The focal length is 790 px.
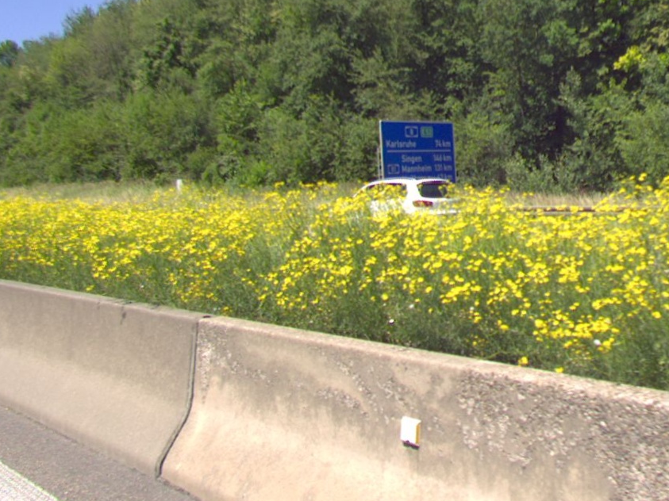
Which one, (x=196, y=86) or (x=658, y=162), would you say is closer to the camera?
(x=658, y=162)

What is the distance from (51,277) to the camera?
7.02 m

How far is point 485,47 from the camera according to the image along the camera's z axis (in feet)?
168

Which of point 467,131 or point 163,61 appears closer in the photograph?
point 467,131

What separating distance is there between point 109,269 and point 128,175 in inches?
2487

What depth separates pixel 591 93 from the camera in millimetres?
41329

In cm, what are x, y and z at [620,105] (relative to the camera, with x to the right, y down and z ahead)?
(1491, -740, 3942)

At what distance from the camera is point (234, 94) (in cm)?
5975

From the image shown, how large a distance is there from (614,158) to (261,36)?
37041 mm

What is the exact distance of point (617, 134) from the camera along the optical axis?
120 feet

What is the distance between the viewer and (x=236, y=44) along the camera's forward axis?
6891 cm

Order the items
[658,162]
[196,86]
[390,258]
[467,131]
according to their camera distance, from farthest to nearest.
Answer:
[196,86], [467,131], [658,162], [390,258]

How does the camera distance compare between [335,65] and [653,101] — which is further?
[335,65]

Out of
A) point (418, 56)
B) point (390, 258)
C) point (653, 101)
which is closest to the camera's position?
point (390, 258)

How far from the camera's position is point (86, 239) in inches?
281

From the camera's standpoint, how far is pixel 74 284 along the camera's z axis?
687 cm

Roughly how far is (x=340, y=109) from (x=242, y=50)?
2101 cm

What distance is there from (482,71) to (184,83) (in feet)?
97.0

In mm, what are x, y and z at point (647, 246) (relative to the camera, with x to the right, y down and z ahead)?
(1215, -10, 2936)

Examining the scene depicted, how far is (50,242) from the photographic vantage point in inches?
284

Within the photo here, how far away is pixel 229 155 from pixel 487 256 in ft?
189

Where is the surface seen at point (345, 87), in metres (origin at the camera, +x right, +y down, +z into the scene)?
(0.73, -9.80, 49.20)

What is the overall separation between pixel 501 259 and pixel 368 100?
44.4 metres
